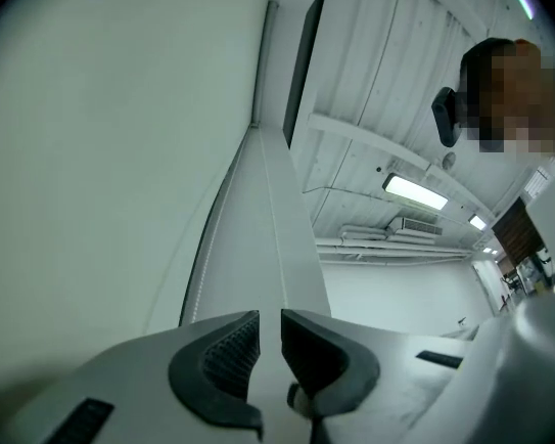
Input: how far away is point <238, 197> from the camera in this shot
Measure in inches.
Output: 16.0 in
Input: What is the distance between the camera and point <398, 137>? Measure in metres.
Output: 1.354 m
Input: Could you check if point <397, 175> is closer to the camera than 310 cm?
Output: yep
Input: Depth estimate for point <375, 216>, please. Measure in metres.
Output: 2.196 m
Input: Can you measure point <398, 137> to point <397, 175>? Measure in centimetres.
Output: 47.0 cm
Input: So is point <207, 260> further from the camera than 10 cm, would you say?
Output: yep
